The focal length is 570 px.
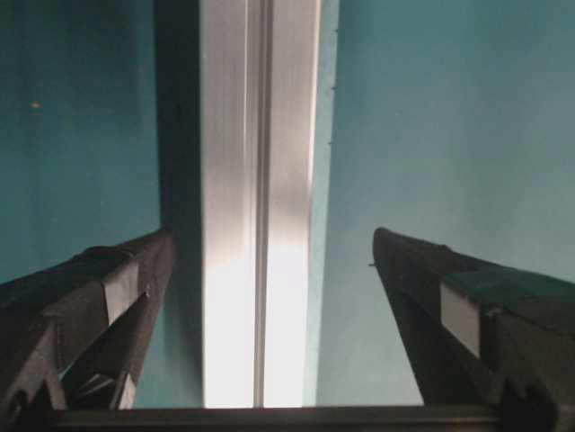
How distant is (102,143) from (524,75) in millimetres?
152

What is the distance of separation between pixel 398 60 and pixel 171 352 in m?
0.14

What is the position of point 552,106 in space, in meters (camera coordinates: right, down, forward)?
(0.099, -0.038, 0.204)

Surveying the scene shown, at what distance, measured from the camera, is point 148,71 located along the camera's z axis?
20.1 cm

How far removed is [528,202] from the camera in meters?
0.21

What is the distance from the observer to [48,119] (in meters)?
0.20

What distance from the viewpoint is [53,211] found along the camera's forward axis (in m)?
0.21

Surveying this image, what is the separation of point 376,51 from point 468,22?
33 millimetres

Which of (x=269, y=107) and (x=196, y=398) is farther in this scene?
(x=196, y=398)

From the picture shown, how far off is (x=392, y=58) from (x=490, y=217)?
0.07 m

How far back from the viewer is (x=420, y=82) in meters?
0.20

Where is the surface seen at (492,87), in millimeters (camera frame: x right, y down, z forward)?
(76, -44, 202)

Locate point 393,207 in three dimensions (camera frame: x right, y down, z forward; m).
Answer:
(0.044, -0.002, 0.216)

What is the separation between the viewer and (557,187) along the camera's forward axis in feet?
0.70

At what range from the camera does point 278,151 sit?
188mm

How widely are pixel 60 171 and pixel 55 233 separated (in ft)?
0.08

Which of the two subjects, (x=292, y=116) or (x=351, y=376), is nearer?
(x=292, y=116)

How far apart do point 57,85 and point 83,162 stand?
0.03m

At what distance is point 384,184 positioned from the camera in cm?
21.3

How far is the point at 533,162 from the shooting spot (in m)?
0.21
